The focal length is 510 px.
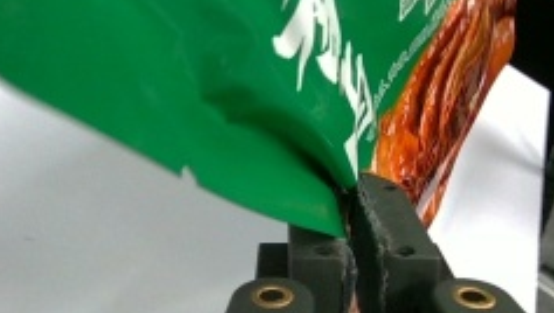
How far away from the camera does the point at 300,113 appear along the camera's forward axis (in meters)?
0.082

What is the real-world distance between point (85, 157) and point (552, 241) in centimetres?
154.4

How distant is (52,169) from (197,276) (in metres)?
0.067

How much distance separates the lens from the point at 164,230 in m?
0.191

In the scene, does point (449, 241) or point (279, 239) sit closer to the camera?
point (279, 239)

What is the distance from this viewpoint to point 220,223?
8.00 inches

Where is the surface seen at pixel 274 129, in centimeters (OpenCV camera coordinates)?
(0.0, -0.4, 8.2)

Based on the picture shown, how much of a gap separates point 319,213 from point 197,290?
0.342 ft

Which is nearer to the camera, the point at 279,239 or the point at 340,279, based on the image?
the point at 340,279

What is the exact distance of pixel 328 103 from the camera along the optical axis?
0.089 meters

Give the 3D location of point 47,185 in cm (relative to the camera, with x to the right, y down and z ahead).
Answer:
(-8.2, 1.1, 18.6)

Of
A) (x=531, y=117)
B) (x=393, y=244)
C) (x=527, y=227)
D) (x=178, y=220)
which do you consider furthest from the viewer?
(x=531, y=117)

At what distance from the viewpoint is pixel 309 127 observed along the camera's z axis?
85 millimetres

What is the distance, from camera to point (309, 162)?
0.295ft

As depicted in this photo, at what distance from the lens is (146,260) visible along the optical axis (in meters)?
0.179

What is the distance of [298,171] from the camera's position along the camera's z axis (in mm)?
87

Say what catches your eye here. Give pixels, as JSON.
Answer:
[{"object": "bag", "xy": [246, 45]}]

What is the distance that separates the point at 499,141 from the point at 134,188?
0.818 ft
